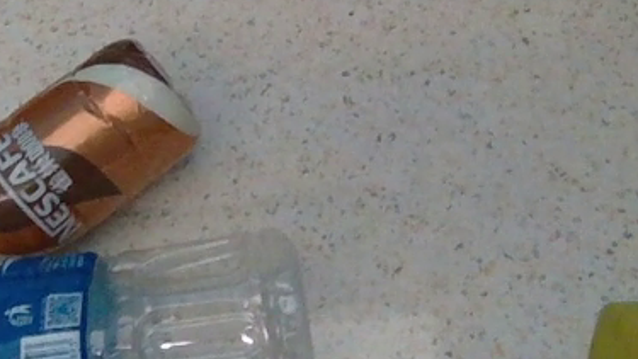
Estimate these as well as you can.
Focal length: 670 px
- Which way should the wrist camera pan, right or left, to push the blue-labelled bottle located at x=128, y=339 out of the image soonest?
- Right
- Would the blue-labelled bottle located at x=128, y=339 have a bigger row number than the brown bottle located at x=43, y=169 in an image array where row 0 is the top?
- Yes
